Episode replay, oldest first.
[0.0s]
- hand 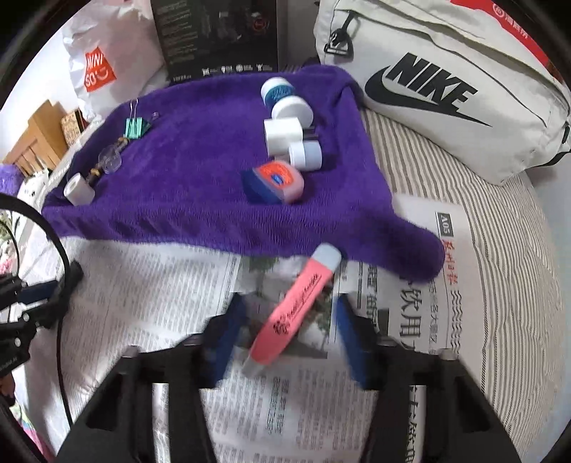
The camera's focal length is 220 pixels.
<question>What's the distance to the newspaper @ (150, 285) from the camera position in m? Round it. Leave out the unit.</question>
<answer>0.13</answer>
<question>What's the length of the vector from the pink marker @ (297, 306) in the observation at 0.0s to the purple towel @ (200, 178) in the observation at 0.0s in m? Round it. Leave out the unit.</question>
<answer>0.13</answer>
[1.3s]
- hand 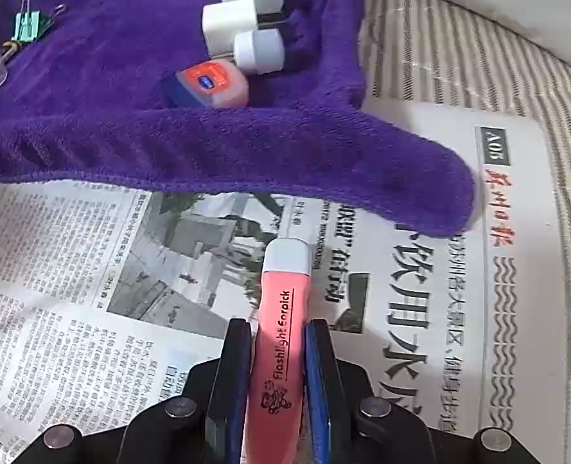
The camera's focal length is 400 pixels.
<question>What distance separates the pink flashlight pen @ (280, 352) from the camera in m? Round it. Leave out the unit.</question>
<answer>0.11</answer>
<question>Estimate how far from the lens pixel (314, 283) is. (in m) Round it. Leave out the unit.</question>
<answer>0.14</answer>
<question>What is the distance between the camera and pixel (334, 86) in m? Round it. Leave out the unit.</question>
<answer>0.14</answer>
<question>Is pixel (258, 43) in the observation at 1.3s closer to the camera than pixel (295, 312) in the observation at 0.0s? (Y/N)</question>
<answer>N.</answer>
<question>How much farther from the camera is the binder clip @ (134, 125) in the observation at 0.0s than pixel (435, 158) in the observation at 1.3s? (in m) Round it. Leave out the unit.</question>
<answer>0.07</answer>
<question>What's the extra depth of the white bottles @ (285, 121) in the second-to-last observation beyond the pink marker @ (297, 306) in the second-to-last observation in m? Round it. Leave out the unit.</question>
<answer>0.05</answer>
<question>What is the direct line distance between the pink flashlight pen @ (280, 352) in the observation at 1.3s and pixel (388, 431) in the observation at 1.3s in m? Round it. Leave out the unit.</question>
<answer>0.05</answer>
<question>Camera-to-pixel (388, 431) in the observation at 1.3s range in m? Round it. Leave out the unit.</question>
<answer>0.07</answer>
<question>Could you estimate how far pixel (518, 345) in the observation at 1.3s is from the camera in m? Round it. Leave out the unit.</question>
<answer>0.12</answer>
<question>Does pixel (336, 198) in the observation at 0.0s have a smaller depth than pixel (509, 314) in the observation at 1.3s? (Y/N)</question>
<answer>N.</answer>
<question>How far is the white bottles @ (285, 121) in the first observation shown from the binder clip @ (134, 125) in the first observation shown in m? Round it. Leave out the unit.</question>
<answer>0.20</answer>
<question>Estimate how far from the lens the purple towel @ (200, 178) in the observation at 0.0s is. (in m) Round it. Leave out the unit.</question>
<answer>0.17</answer>
